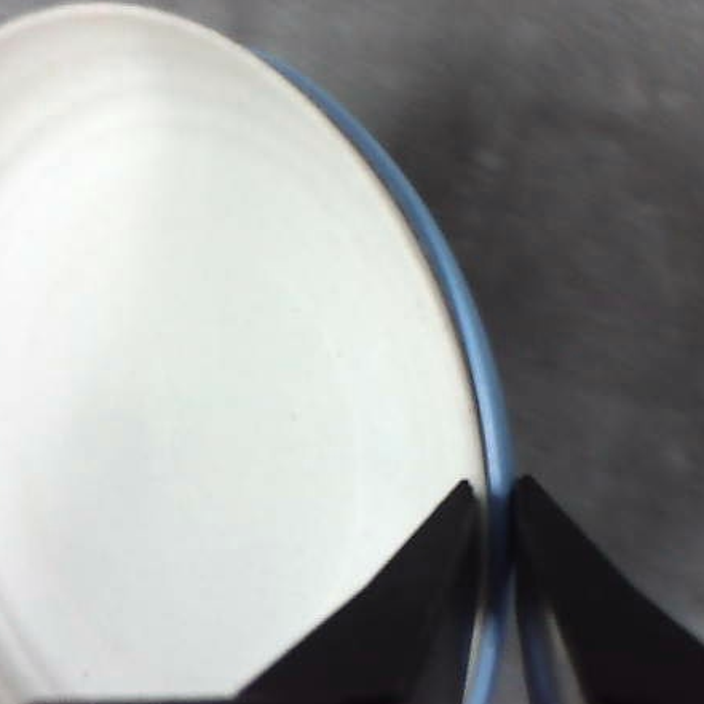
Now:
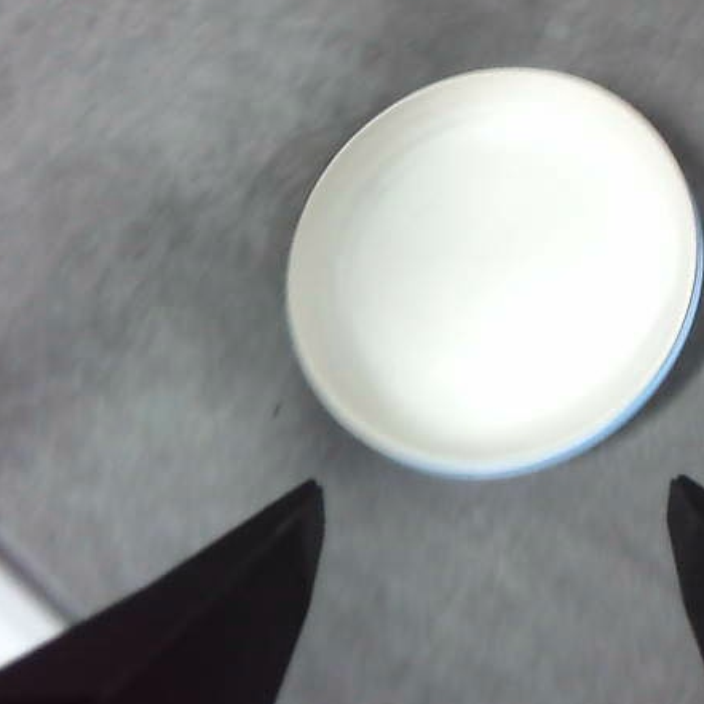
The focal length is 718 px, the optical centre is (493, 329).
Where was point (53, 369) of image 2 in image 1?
out of view
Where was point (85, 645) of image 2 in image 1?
on the gripper
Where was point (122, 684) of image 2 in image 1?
on the gripper
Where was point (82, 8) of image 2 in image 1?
out of view
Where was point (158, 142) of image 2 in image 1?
out of view
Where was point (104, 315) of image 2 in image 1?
out of view
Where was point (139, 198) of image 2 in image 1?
out of view
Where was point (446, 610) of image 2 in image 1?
out of view
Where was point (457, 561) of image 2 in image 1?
out of view
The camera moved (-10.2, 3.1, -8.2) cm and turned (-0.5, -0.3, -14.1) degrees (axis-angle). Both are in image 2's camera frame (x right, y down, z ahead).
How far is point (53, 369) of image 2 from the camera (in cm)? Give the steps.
Match in image 1: out of view, so can't triangulate
Depth ≈ 45.3 cm
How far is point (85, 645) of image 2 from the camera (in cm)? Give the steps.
Match in image 1: it moves with the camera, so can't triangulate
Depth ≈ 7.5 cm
